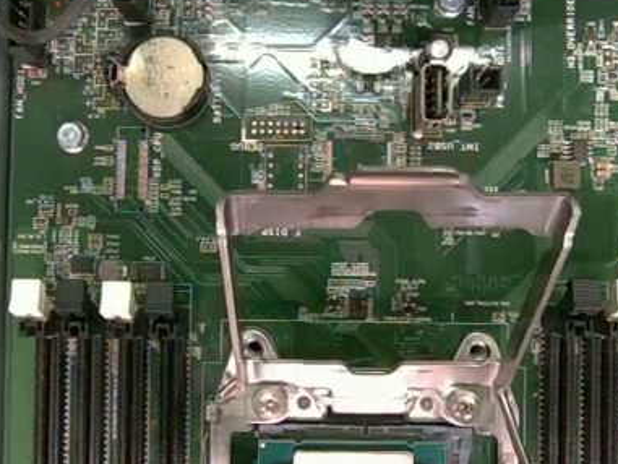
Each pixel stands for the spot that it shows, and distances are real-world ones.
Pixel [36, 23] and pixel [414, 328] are 120 mm apart.
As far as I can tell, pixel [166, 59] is 158 mm from the camera.
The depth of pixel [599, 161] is 161 mm.
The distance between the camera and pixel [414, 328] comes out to 159 mm.
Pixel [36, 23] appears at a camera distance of 160 mm.
